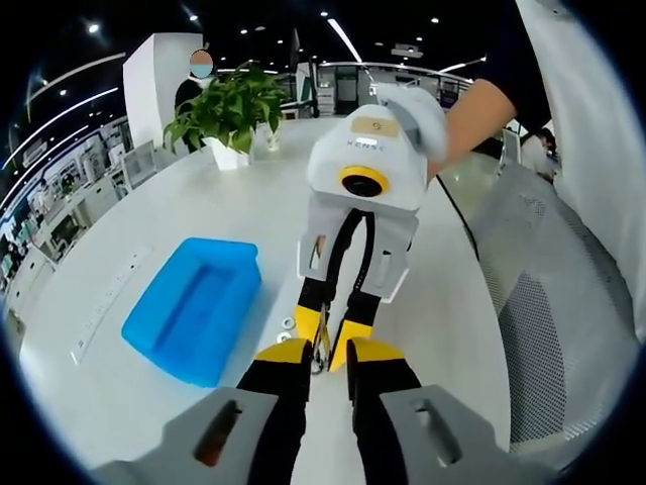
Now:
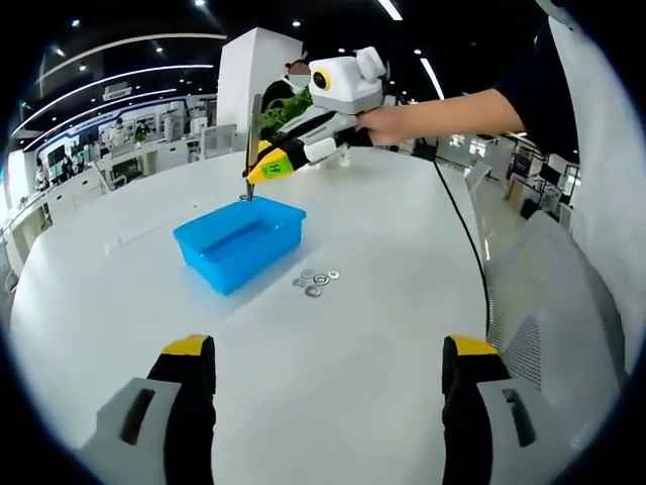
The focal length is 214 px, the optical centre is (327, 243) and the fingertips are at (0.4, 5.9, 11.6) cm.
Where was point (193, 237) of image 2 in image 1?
[142, 330]
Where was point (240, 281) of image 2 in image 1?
[219, 365]
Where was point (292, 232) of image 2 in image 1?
[250, 275]
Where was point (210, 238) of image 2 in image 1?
[160, 320]
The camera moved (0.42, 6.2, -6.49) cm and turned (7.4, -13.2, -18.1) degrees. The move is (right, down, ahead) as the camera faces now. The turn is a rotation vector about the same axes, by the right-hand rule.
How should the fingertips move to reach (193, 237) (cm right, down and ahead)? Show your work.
Same point in image 1: (142, 330)
Lens distortion: large, but it mostly cancels out here
With the camera's turn undone = (142, 330) rotated by (-7.4, 13.2, 18.1) degrees = (191, 298)
Shift in y = 298 - 237 = 61 px
Pixels from centre = 298 - 243 = 55 px
Depth = (focal length * move down - pixels from centre * move ahead) / shift = (214 * 6.2 - 55 * (-6.49)) / 61 = (1326.8 - (-356.95)) / 61 = 1683.75 / 61 = 27.6 cm
Right of the camera ≈ -20.1 cm
Down from the camera ≈ -0.9 cm
From the fingertips = (right, down, depth) - fingertips = (-20.1, -0.9, 27.6) - (0.4, 5.9, 11.6) = (-20.5, -6.8, 16.0) cm
Is that point where the fingertips would close? no
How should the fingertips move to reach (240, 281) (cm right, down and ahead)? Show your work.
Same point in image 1: (219, 365)
Lens distortion: too large to triangulate
Depth by eye ≈ 24.1 cm
Right of the camera ≈ -10.5 cm
Down from the camera ≈ 4.6 cm
From the fingertips = (right, down, depth) - fingertips = (-10.5, 4.6, 24.1) - (0.4, 5.9, 11.6) = (-10.9, -1.3, 12.5) cm
Is that point where the fingertips would close? no
